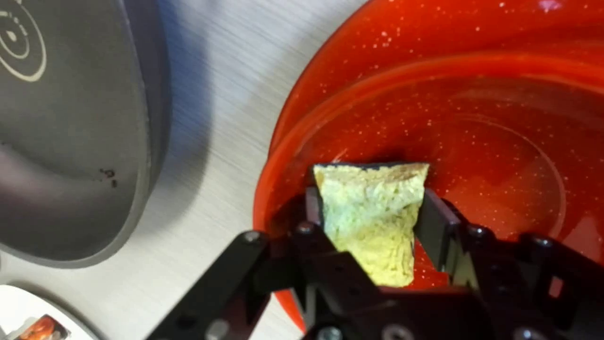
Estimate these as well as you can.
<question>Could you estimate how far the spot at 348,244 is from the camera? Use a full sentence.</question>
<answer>In camera coordinates, the spot at 348,244 has a depth of 15.8 cm.</answer>
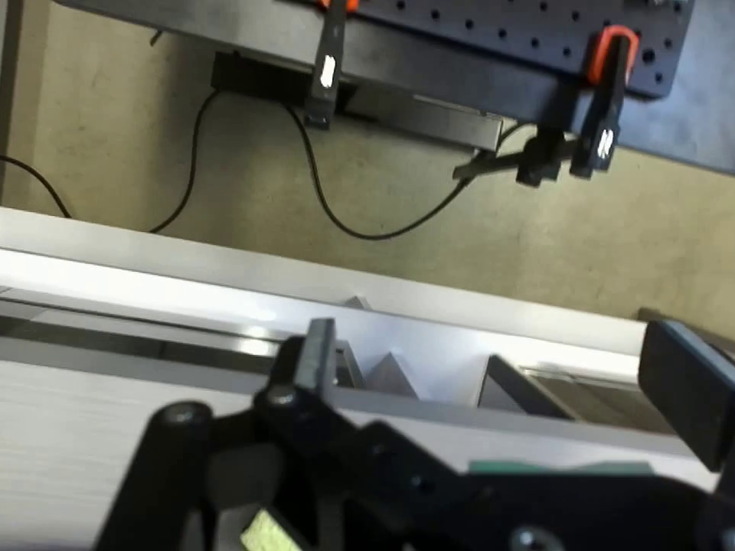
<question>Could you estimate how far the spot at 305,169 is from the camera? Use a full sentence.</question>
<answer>In camera coordinates, the spot at 305,169 has a depth of 133.0 cm.</answer>
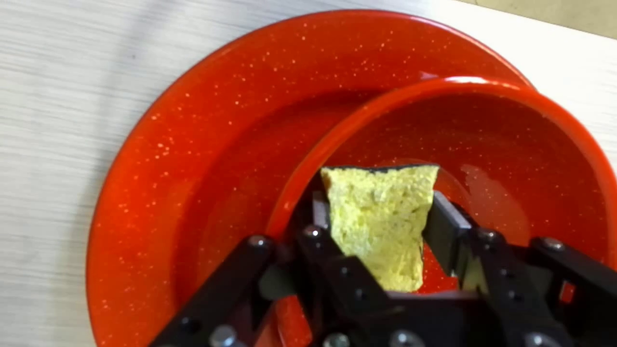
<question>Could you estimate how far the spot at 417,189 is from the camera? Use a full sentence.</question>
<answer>In camera coordinates, the spot at 417,189 has a depth of 15.2 cm.</answer>
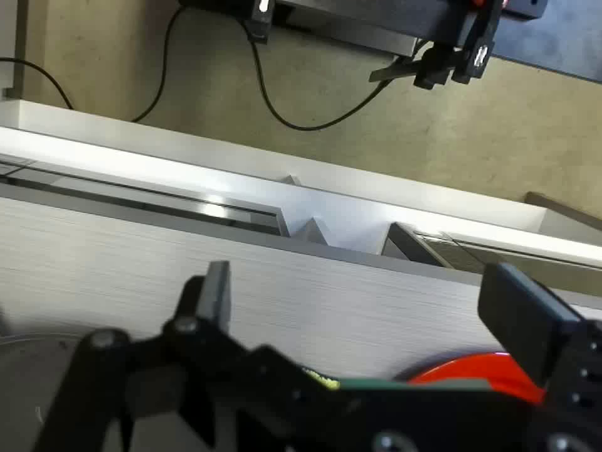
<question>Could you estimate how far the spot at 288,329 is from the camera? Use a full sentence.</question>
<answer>In camera coordinates, the spot at 288,329 has a depth of 44.5 cm.</answer>
